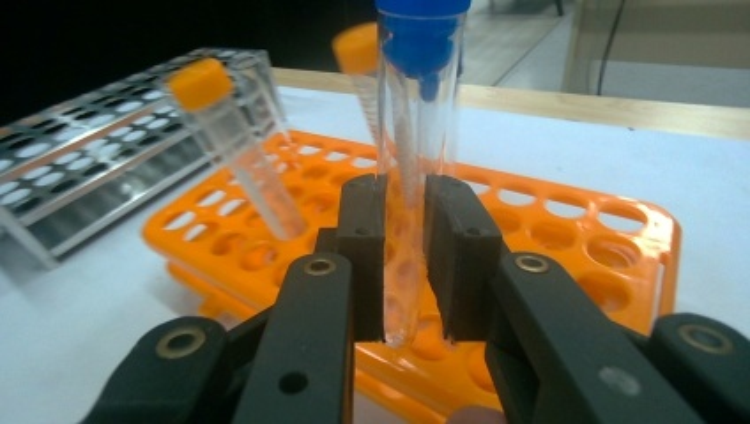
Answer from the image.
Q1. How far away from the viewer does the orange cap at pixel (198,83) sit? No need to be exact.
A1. 14 centimeters

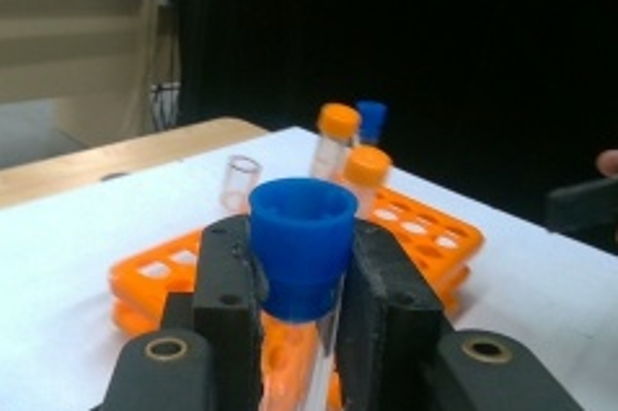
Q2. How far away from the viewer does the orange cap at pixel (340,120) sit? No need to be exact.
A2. 31 centimeters

